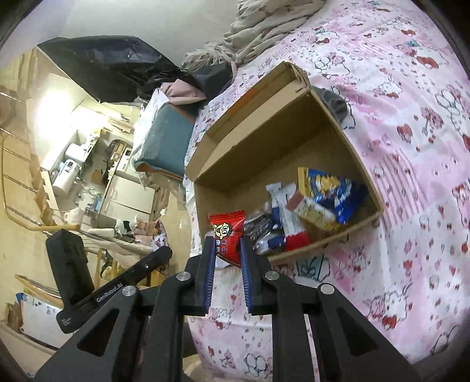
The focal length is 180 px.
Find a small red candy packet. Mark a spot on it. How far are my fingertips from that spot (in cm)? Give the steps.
Where the fingertips would meet: at (229, 245), depth ≈ 12.9 cm
Small red candy packet: at (228, 232), depth ≈ 13.1 cm
Forward = object depth - fingertip depth = 13.1 - 12.9 = 0.2 cm
Right of the fingertips ≈ -0.1 cm
Down from the fingertips ≈ -1.0 cm
Straight-line distance = sqrt(forward^2 + right^2 + down^2) = sqrt(0.2^2 + (-0.1)^2 + (-1.0)^2) = 1.0 cm
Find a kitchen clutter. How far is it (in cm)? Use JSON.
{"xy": [98, 202], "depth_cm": 212.4}
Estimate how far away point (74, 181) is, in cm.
222.7
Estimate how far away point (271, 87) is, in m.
0.35
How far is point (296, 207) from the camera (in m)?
0.24
